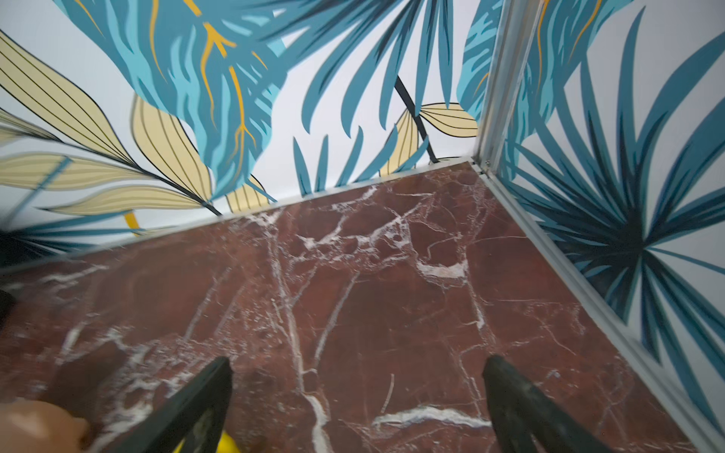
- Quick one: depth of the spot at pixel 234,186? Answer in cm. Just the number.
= 47.0
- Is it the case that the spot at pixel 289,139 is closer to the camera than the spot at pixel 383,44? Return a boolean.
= False
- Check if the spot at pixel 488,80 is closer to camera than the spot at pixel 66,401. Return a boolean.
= False
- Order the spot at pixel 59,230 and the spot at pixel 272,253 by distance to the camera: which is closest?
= spot at pixel 272,253
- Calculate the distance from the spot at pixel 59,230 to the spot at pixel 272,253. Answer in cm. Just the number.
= 41.7
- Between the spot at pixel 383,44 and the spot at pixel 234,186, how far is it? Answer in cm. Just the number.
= 33.3
